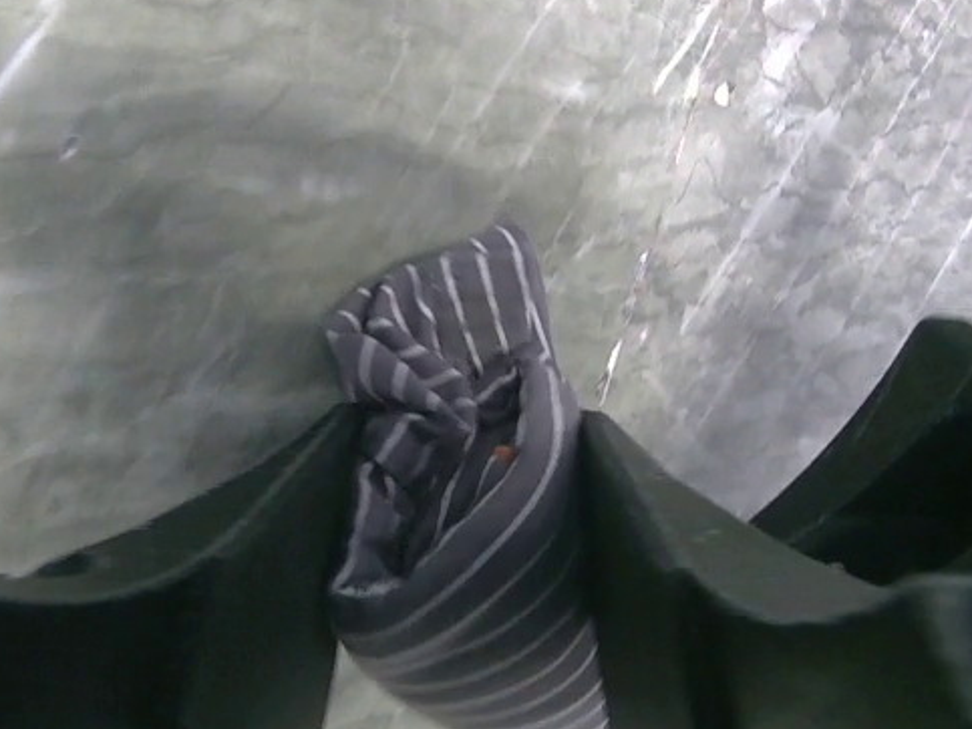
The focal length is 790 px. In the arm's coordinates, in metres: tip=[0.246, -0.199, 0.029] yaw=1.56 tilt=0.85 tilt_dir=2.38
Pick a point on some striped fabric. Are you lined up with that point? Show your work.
Striped fabric: at (457, 609)
Going straight down, the gripper lands at: (471, 424)
Offset right in the image ≈ -0.023 m
Offset up in the image ≈ -0.014 m
Image right, in the arm's axes = (cos(yaw), sin(yaw)) = (cos(1.56), sin(1.56)) = (0.011, 1.000)
Image up, in the arm's axes = (-sin(yaw), cos(yaw)) = (-1.000, 0.011)
Move = offset right · image right + offset up · image up = -0.023 · (0.011, 1.000) + (-0.014) · (-1.000, 0.011) = (0.014, -0.023) m
Target = tip + move = (0.246, -0.199) + (0.014, -0.023) = (0.260, -0.222) m
Distance to move = √(0.014² + (-0.023)²) = 0.027 m
Lined up (within 0.02 m)? 0.027 ≥ 0.02, so no
